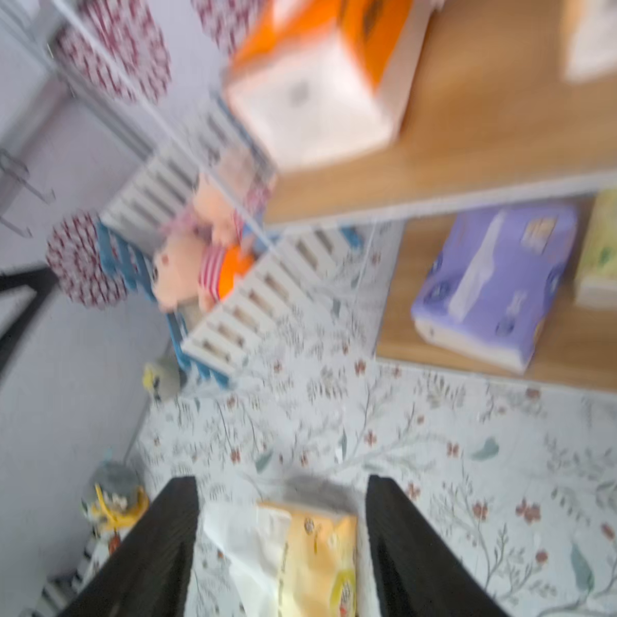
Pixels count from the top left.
> If we only count the gripper's forward direction, how far is the yellow-orange tissue pack at (289, 547) from the fingertips? No need to be exact.
About 0.13 m.
> To aim straight at the yellow-orange tissue pack at (289, 547), how far up or down in the gripper frame should the gripper travel? No need to be exact.
0.24 m down.
> Is the target, the purple tissue pack at (481, 307), left or right of where the fingers are?
Right.
> Is the crib at (214, 339) left or right of the robot hand?
Left.
> How far must you still advance to be level with the purple tissue pack at (481, 307)? No need to be exact.
About 0.23 m.
